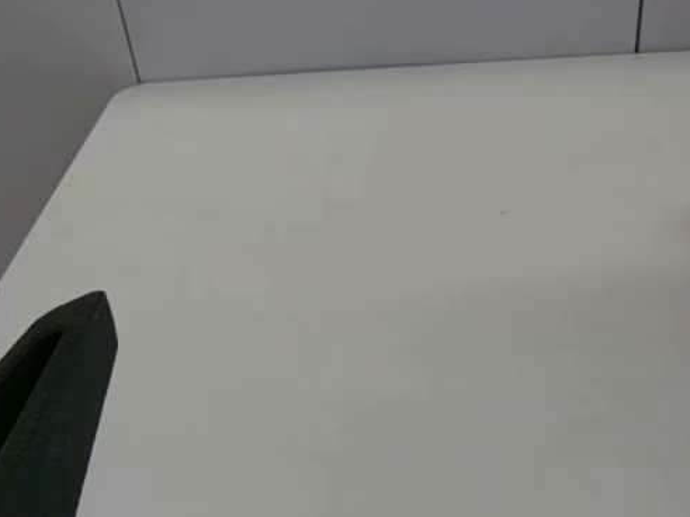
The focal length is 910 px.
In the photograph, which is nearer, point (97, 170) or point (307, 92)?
point (97, 170)

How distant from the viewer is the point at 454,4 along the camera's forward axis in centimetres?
69.7

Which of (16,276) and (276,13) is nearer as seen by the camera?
(16,276)

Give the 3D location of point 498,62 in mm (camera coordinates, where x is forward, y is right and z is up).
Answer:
(715, 120, 150)

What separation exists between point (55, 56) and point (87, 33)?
3.4 cm

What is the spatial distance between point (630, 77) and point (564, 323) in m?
0.299

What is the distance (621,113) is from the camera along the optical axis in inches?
24.93

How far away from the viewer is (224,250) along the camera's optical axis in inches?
20.97

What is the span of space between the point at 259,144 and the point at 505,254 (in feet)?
0.689

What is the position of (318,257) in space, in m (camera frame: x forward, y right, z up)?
(0.520, -0.014, -0.001)

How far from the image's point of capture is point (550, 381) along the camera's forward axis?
0.420 metres

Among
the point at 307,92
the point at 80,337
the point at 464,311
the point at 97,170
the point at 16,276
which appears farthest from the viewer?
the point at 307,92

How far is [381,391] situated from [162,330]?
0.410 ft

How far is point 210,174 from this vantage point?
607 millimetres

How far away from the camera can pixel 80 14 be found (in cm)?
70.6

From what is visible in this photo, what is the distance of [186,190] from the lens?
0.592m

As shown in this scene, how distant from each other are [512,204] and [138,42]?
0.336 meters

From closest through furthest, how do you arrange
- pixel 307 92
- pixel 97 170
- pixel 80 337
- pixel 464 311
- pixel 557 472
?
pixel 80 337 < pixel 557 472 < pixel 464 311 < pixel 97 170 < pixel 307 92

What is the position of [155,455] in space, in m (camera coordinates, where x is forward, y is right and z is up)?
(0.403, -0.084, -0.088)

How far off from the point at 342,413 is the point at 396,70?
0.374 m

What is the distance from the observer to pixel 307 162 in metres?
0.611

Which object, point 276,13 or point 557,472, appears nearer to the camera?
point 557,472

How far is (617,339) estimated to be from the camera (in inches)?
17.34
